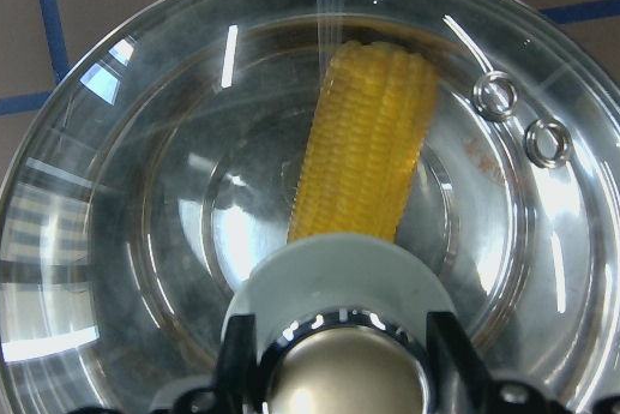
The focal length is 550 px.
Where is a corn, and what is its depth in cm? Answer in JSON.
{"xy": [374, 139], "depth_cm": 23.3}
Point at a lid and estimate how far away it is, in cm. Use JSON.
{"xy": [127, 210], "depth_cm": 24.1}
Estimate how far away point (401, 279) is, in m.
0.158
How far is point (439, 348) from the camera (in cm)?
14.1
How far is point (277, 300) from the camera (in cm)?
15.5
